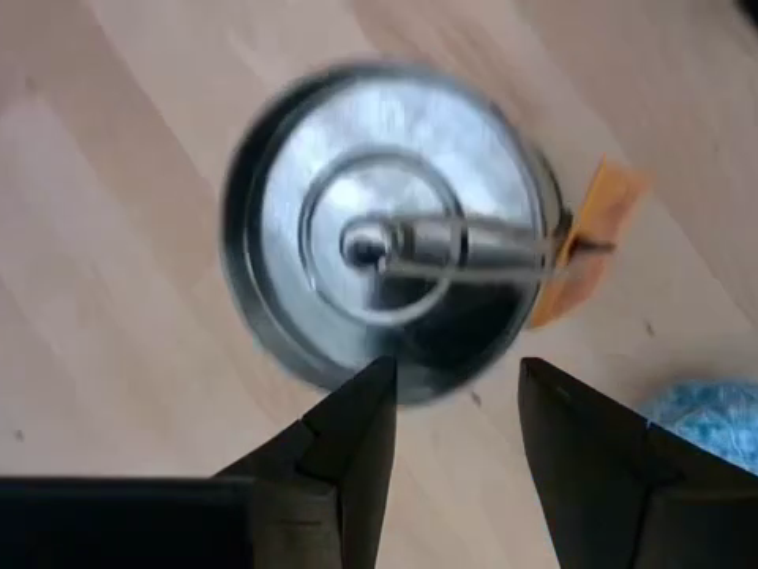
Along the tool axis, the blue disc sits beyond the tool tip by 2.1 cm.
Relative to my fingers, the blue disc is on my right.
